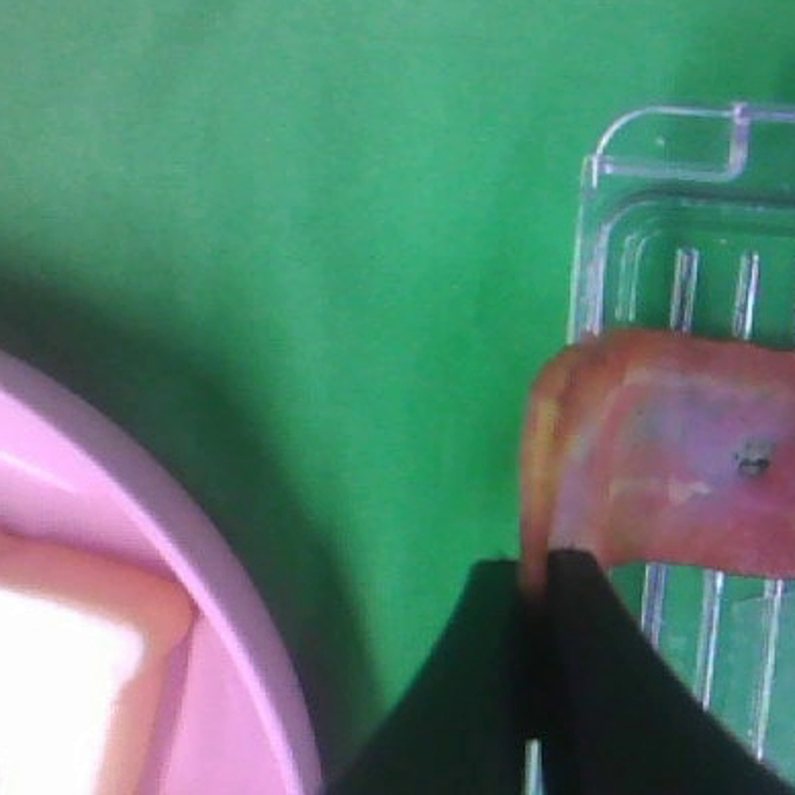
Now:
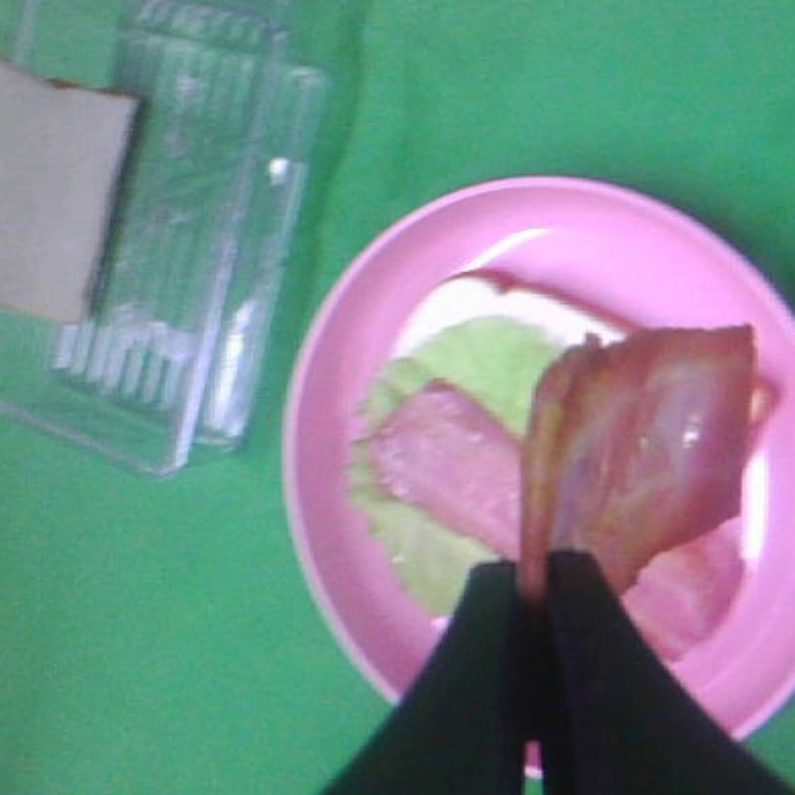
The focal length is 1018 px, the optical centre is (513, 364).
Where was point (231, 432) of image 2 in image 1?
out of view
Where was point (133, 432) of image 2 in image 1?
out of view
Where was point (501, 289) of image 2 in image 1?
out of view
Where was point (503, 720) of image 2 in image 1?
on the gripper
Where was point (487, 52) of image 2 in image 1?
out of view
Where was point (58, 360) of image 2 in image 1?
out of view
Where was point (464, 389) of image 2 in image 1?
out of view
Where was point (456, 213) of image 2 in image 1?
out of view
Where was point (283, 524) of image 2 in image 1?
out of view
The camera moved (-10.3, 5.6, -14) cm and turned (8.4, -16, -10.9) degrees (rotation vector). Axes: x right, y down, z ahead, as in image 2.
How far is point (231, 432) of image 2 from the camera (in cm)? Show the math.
Same point in image 1: out of view, so can't triangulate
Depth ≈ 43.8 cm
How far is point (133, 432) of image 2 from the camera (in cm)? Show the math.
Same point in image 1: out of view, so can't triangulate
Depth ≈ 45.7 cm
